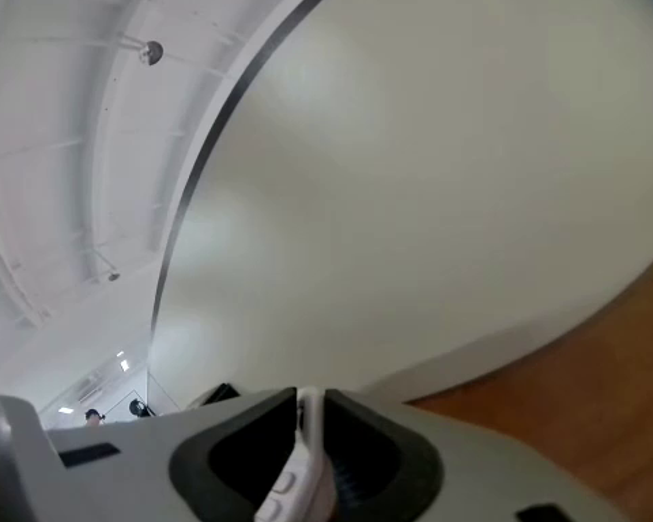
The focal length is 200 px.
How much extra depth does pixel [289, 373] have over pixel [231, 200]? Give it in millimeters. 36 mm.
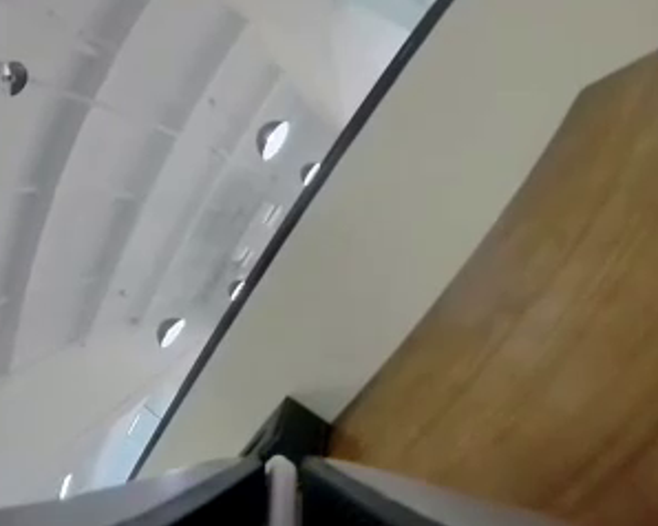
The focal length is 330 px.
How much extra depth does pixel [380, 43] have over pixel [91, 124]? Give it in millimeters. 504 mm.
